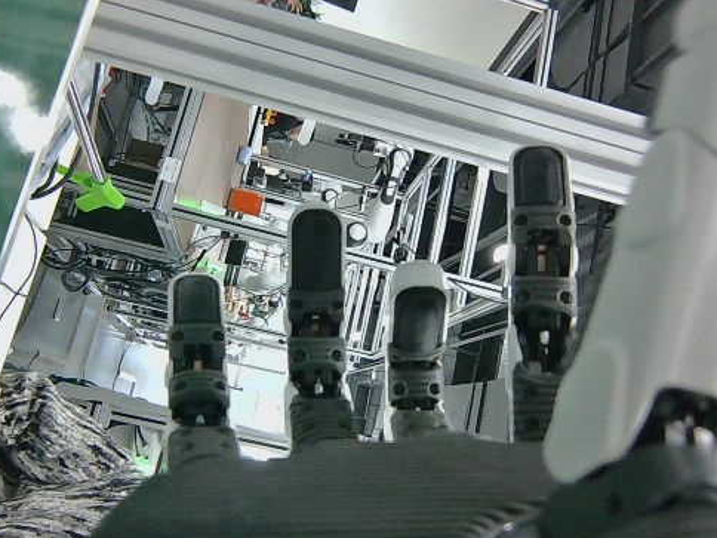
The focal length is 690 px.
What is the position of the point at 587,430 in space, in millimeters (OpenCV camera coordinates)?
(33, 23, 99)

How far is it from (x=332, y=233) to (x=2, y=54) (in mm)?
102

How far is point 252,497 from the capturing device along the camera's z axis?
0.382 feet

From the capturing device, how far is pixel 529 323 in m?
0.192

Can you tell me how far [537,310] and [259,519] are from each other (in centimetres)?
10.9

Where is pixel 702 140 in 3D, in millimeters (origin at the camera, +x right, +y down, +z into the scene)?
(46, -17, 92)

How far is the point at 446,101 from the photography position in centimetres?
46.5

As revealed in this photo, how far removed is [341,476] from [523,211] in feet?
0.341

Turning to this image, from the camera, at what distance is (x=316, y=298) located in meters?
0.204

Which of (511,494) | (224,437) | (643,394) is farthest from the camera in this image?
(224,437)

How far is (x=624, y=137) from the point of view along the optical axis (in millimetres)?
481

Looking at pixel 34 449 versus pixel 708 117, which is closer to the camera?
pixel 708 117

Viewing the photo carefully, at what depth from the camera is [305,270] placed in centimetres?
20.6

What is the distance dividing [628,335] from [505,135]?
1.291 ft

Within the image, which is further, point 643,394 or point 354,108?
point 354,108

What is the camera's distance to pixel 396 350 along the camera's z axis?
0.227 m

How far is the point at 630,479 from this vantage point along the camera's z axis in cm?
9.3

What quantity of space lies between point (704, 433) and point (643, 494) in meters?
0.012

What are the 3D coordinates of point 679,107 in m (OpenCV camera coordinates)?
(0.045, -0.023, 0.096)

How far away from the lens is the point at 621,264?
9.9cm

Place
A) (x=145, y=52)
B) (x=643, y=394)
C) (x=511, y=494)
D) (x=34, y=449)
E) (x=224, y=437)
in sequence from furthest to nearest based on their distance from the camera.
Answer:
(x=34, y=449) > (x=145, y=52) > (x=224, y=437) > (x=511, y=494) > (x=643, y=394)

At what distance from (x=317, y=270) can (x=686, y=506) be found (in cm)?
13.3
